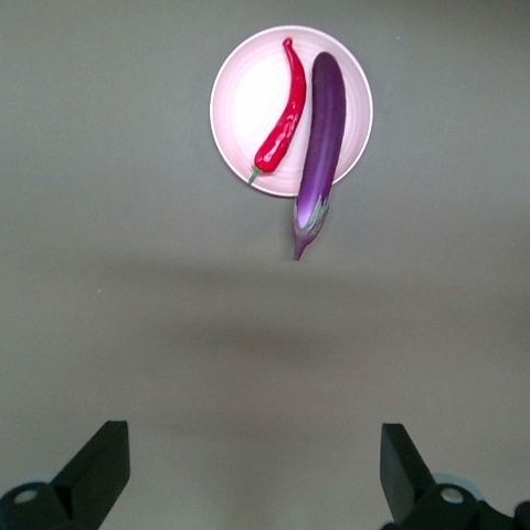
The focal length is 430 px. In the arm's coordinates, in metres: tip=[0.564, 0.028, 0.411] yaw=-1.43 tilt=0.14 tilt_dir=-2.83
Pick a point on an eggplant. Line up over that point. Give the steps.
Eggplant: at (310, 209)
Spot straight below the gripper: (268, 247)
Error right in the image ≈ 0.051 m
Error up in the image ≈ 0.055 m
Image right, in the arm's axes = (cos(yaw), sin(yaw)) = (cos(-1.43), sin(-1.43)) = (0.140, -0.990)
Image up, in the arm's axes = (-sin(yaw), cos(yaw)) = (0.990, 0.140)
Move = error right · image right + error up · image up = 0.051 · (0.140, -0.990) + 0.055 · (0.990, 0.140) = (0.062, -0.043) m
Goal = tip + move = (0.564, 0.028) + (0.062, -0.043) = (0.626, -0.015) m
Length of the move = √(0.062² + (-0.043)²) = 0.075 m
Already lined up (within 0.02 m)? 0.075 ≥ 0.02, so no
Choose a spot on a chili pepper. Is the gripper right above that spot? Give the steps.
Chili pepper: at (272, 151)
Spot straight below the gripper: (268, 247)
Error right in the image ≈ 0.008 m
Error up in the image ≈ 0.122 m
Image right, in the arm's axes = (cos(yaw), sin(yaw)) = (cos(-1.43), sin(-1.43)) = (0.140, -0.990)
Image up, in the arm's axes = (-sin(yaw), cos(yaw)) = (0.990, 0.140)
Move = error right · image right + error up · image up = 0.008 · (0.140, -0.990) + 0.122 · (0.990, 0.140) = (0.122, 0.009) m
Goal = tip + move = (0.564, 0.028) + (0.122, 0.009) = (0.686, 0.037) m
Length of the move = √(0.122² + 0.009²) = 0.122 m
Lined up (within 0.02 m)? 0.122 ≥ 0.02, so no
